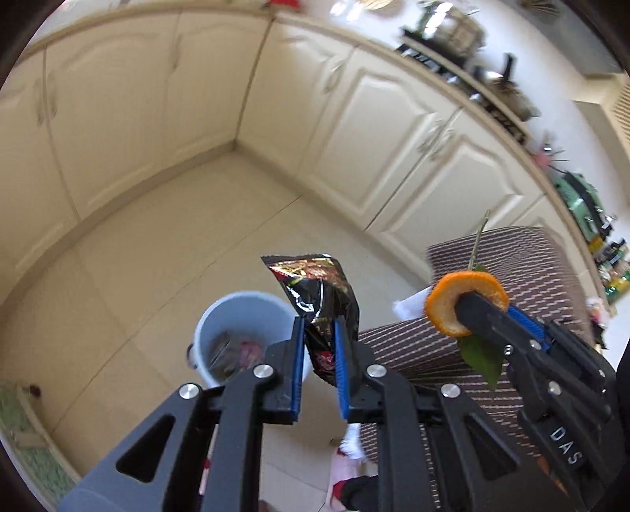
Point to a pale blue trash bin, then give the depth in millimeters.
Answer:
[240, 315], 578 millimeters

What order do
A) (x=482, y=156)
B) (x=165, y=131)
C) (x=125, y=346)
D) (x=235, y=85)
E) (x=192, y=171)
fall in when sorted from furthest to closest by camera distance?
(x=192, y=171)
(x=235, y=85)
(x=165, y=131)
(x=482, y=156)
(x=125, y=346)

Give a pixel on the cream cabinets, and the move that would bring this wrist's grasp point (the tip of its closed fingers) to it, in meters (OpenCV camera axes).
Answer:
[393,130], offset (0.267, -0.497, 0.591)

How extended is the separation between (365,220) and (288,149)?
46.8 centimetres

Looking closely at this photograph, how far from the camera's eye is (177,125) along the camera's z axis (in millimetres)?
719

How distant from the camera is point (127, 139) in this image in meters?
0.554

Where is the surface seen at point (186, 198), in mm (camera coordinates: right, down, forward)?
(-558, -277, 902)

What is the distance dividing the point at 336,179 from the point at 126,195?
2.926 ft

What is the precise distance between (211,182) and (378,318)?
94.8 cm

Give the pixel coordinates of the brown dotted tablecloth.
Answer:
[512,275]

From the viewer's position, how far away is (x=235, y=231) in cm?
91.0

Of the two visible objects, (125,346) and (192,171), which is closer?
(125,346)

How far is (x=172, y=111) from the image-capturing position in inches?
25.26

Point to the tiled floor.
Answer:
(157, 256)

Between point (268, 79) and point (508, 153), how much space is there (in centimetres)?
96.8

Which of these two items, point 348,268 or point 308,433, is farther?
point 348,268

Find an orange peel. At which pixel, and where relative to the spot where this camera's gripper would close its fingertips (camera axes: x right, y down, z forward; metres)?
[445,299], offset (0.066, -0.016, -0.018)

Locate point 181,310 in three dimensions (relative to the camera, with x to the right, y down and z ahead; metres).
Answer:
(-0.430, 0.151, 0.672)

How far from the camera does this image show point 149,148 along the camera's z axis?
675 mm

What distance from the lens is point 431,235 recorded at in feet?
2.917

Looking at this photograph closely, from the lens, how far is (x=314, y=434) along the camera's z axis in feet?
2.003

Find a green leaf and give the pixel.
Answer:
(482,356)

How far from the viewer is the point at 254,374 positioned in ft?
0.254
